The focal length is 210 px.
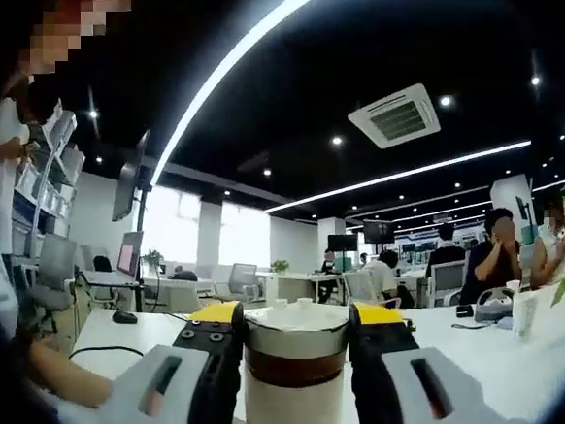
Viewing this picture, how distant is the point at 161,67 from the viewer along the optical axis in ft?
5.346

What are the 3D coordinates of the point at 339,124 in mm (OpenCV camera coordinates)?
(828, -1299, 2757)

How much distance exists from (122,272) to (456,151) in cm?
476.4

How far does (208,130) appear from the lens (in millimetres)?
2898

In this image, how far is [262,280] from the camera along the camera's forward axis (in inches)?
172.88

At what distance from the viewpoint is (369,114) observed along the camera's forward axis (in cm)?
212.8

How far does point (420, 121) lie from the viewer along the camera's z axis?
2020mm

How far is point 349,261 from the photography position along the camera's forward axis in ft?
12.655

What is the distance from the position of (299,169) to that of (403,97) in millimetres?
2565

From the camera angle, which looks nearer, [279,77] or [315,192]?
[279,77]

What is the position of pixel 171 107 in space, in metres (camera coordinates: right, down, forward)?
(-1.565, -1.461, 2.282)

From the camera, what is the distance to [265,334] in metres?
0.085

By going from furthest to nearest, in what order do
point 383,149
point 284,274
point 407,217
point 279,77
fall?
point 407,217 → point 284,274 → point 383,149 → point 279,77

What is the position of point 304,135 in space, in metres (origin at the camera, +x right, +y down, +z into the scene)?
(0.336, -1.212, 3.064)

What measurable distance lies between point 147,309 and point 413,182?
19.832ft

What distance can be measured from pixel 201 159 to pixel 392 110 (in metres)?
3.345

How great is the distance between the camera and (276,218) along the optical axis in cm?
596.6

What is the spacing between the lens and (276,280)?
3.802 meters

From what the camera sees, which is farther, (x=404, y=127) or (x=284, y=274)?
(x=284, y=274)

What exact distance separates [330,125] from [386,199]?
11.451 feet

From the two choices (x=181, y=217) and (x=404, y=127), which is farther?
(x=181, y=217)

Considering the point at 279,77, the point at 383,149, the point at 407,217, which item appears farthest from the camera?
the point at 407,217

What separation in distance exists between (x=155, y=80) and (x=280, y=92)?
1.622 metres
